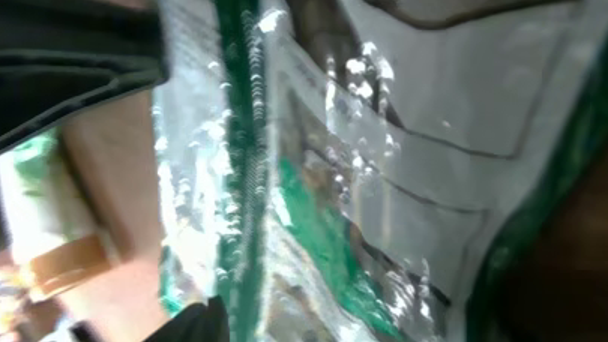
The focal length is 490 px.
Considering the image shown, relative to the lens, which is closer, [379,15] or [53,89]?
[379,15]

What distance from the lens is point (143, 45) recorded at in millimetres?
141

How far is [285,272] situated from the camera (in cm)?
12.2

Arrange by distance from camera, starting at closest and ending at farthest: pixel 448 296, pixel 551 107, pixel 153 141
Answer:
pixel 551 107
pixel 448 296
pixel 153 141

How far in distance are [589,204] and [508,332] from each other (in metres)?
0.026

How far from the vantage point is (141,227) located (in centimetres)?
26.0

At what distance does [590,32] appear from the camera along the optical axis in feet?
0.187

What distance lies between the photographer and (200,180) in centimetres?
15.0

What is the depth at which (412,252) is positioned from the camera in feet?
0.279

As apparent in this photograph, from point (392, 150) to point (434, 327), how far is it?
35 mm

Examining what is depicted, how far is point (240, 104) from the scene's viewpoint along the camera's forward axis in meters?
0.112

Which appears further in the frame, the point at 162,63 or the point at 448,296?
the point at 162,63

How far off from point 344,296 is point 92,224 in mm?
262

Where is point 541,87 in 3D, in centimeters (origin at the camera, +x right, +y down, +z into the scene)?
(3.2, -1.1, 6.2)

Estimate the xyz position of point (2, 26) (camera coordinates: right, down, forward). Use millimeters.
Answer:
(-75, -36, 127)

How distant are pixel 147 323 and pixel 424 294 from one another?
0.954 ft

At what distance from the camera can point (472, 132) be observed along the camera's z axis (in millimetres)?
70

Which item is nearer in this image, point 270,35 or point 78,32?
point 270,35

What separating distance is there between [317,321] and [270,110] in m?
0.051

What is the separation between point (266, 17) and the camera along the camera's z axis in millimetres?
93

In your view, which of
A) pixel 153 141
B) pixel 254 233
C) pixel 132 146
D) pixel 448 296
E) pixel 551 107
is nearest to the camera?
pixel 551 107

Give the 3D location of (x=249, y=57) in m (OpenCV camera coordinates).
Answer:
(-0.011, -0.024, 0.102)

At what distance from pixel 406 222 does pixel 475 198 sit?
1.4 centimetres
